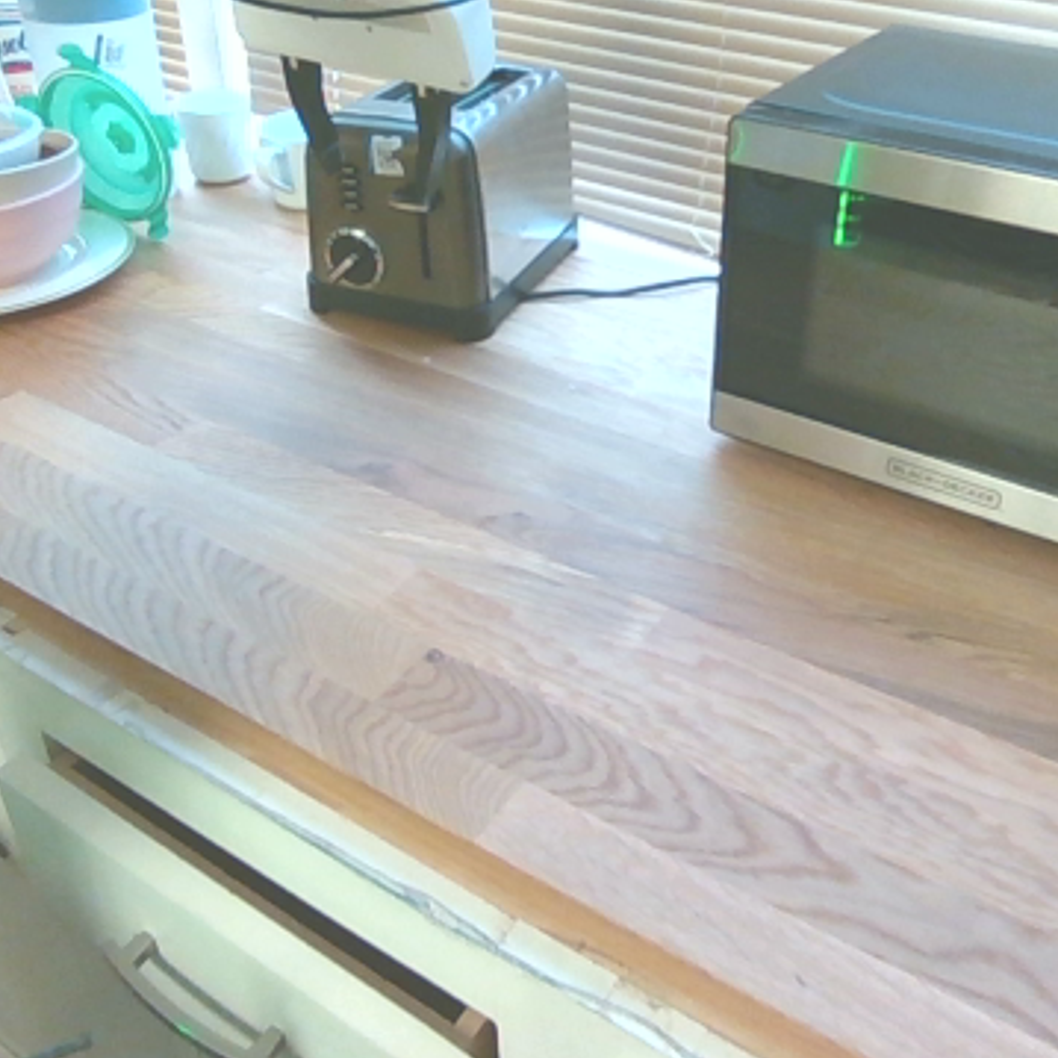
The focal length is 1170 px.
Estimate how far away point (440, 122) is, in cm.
80.7
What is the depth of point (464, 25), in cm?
72.9
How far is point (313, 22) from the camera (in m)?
0.79
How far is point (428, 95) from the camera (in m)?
0.79
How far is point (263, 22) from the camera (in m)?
0.81
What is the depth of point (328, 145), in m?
0.86
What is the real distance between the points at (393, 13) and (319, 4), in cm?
5.9
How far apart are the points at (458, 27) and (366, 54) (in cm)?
8.5
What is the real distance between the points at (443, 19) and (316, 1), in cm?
10.5
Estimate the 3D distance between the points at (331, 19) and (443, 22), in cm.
9.3
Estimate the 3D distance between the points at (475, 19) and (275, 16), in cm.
15.6
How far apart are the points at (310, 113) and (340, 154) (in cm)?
4.1
